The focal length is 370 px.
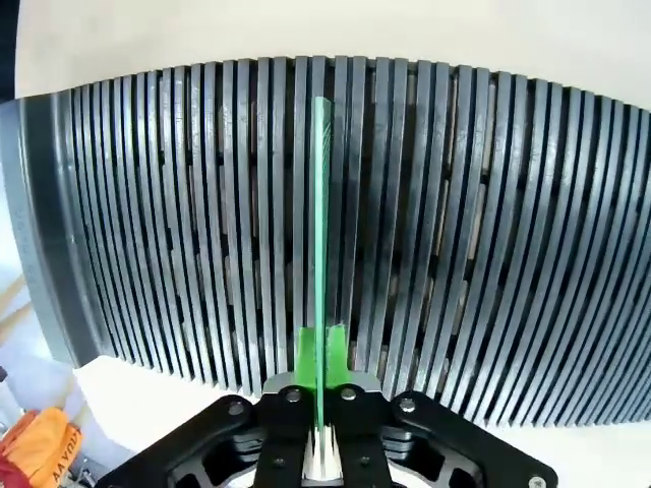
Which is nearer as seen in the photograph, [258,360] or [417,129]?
[417,129]

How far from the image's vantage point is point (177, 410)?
10.00 inches

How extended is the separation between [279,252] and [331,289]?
29mm

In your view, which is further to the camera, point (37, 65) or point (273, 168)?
point (37, 65)

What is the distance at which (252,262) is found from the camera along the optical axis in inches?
6.74

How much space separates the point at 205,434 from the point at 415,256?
0.11 m

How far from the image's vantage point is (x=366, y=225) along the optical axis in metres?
0.16

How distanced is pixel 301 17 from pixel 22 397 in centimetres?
250.7

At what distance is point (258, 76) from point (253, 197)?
0.05m

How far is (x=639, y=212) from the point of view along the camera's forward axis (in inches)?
4.88

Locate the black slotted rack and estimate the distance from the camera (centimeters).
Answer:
[488, 255], 14.9 centimeters

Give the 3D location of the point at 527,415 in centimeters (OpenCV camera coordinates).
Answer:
(11.5, 9.4, 17.3)

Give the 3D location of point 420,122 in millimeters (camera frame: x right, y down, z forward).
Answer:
(37, -49, 133)

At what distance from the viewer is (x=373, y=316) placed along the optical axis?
6.66 inches

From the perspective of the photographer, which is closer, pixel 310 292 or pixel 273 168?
pixel 273 168

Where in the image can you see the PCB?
(322,203)

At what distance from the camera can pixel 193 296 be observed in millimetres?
184

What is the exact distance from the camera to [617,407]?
159 millimetres

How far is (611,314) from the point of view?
0.465 feet
